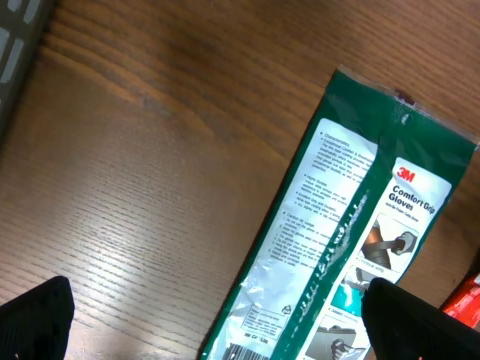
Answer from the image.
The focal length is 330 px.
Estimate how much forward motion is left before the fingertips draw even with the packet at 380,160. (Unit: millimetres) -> approximately 166 mm
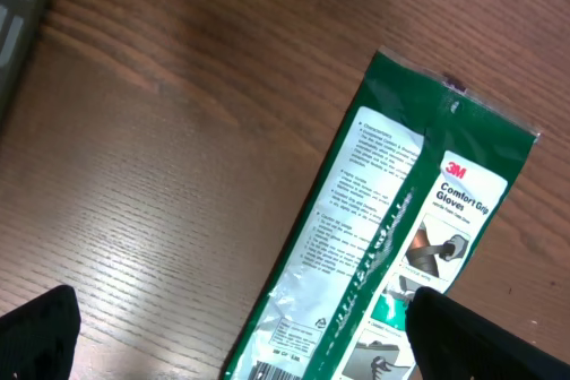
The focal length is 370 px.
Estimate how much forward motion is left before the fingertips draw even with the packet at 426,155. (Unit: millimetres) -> approximately 169 mm
